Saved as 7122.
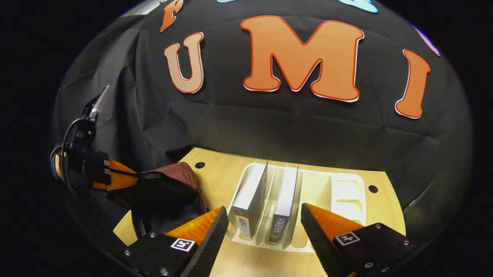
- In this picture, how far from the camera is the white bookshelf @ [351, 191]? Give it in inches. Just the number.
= 10.4
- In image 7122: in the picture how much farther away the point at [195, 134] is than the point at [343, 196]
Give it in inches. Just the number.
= 19.0
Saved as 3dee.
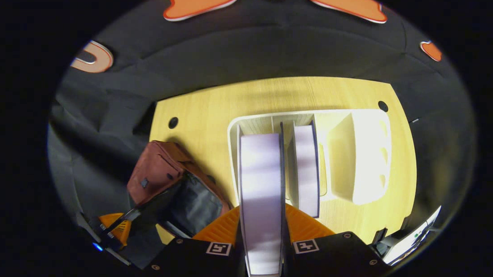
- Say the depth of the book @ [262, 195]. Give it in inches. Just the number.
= 4.4
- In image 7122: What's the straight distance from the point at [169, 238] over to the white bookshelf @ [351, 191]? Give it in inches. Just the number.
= 14.8
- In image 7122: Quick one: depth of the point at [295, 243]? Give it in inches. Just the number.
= 11.4
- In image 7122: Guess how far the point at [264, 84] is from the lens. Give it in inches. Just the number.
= 16.3
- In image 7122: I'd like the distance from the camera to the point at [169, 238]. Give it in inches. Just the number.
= 2.5
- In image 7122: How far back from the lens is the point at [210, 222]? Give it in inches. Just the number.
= 4.1
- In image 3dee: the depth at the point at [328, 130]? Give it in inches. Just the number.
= 13.3
